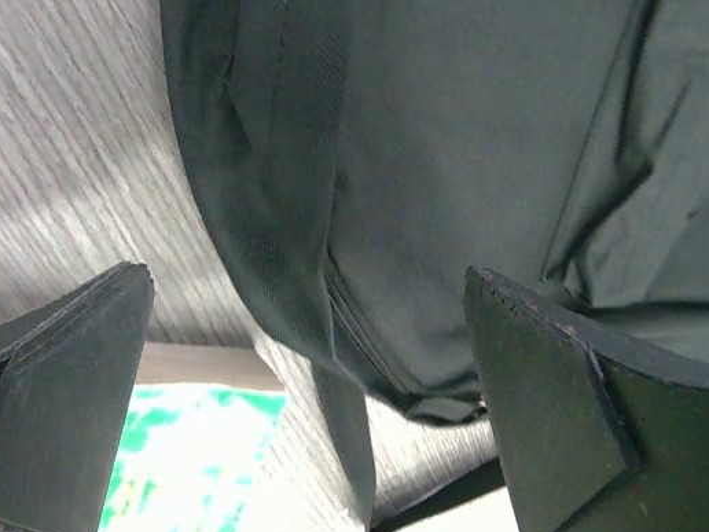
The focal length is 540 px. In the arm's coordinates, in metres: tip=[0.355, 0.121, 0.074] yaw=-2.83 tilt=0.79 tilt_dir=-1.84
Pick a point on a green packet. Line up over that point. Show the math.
Green packet: at (194, 443)
Going straight down, the gripper lands at: (257, 245)
Gap right in the image ≈ -0.025 m
Gap up in the image ≈ -0.068 m
Image right, in the arm's axes = (cos(yaw), sin(yaw)) = (cos(-2.83), sin(-2.83)) = (-0.952, -0.307)
Image up, in the arm's axes = (-sin(yaw), cos(yaw)) = (0.307, -0.952)
Move = gap right * image right + gap up * image up = -0.025 * (-0.952, -0.307) + (-0.068) * (0.307, -0.952) = (0.003, 0.072) m
Goal = tip + move = (0.355, 0.121) + (0.003, 0.072) = (0.358, 0.193) m
Distance to move = sqrt(0.003^2 + 0.072^2) = 0.072 m
Lined up before moving (within 0.02 m)? 0.072 >= 0.02, so no
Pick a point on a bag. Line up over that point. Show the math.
Bag: at (432, 79)
Going straight down, the gripper lands at: (257, 245)
Gap right in the image ≈ 0.071 m
Gap up in the image ≈ 0.053 m
Image right, in the arm's axes = (cos(yaw), sin(yaw)) = (cos(-2.83), sin(-2.83)) = (-0.952, -0.307)
Image up, in the arm's axes = (-sin(yaw), cos(yaw)) = (0.307, -0.952)
Move = gap right * image right + gap up * image up = 0.071 * (-0.952, -0.307) + 0.053 * (0.307, -0.952) = (-0.051, -0.072) m
Goal = tip + move = (0.355, 0.121) + (-0.051, -0.072) = (0.304, 0.049) m
Distance to move = sqrt((-0.051)^2 + (-0.072)^2) = 0.088 m
Lined up before moving (within 0.02 m)? 0.088 >= 0.02, so no
